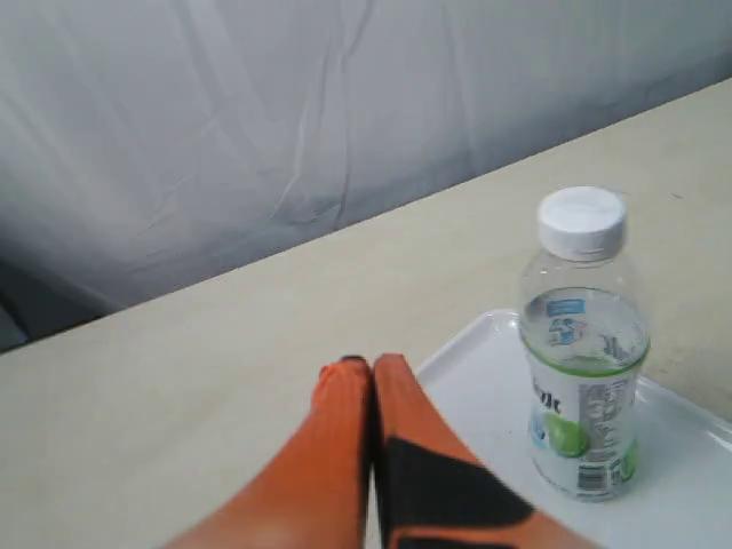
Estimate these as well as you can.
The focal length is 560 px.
[request] As seen in the photo, which lies farther from the camera: the tray located at x=480, y=366 or point x=92, y=79?
[reply] point x=92, y=79
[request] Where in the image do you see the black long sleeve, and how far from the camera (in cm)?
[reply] This photo doesn't show any black long sleeve.
